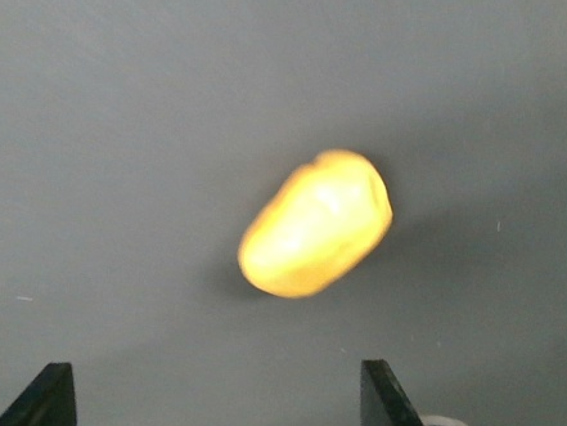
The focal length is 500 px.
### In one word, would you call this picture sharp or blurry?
Blurry

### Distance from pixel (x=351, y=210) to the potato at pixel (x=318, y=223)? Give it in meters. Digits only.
0.019

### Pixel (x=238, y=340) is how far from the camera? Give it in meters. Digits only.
0.335

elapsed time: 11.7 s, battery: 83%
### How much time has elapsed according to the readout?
The elapsed time is 11.7 s.

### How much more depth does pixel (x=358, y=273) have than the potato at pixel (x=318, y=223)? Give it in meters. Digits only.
0.059

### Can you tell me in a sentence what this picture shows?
A yellow, potato-like object sits on a plain gray surface, with two dark gripper fingertips poking in along the bottom edge.

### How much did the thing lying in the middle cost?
Can't tell from a photo.

